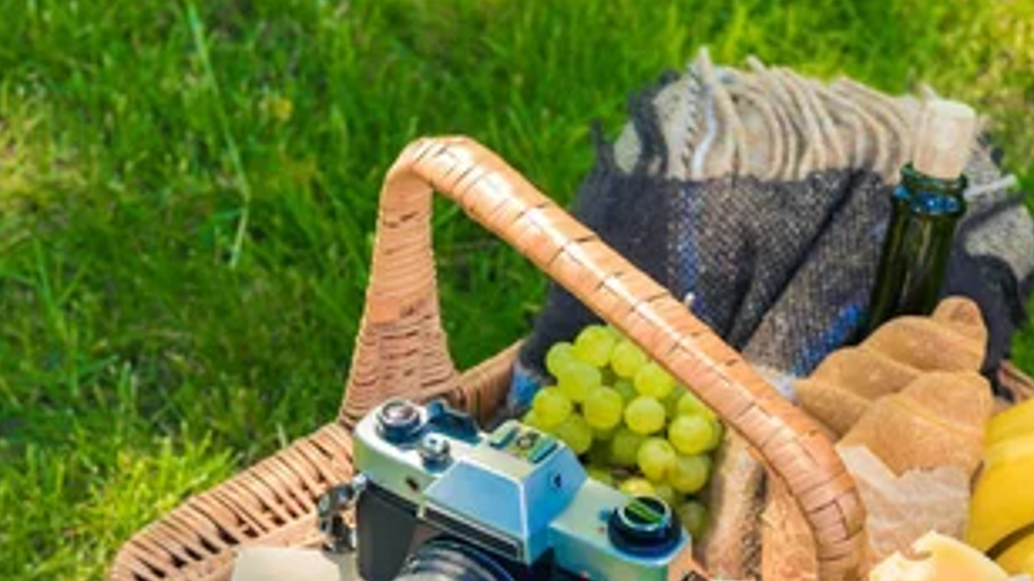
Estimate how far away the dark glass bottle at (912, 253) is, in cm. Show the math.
Edge pixels: (912, 165), (866, 337)
Real span ≈ 18.4 cm
Apparent span = √((912 - 866)² + (337 - 165)²) = 178 px
Focal length ≈ 2320 px
Depth = focal length · real span / apparent span = 2320 · 18.4 / 178 = 239.8 cm
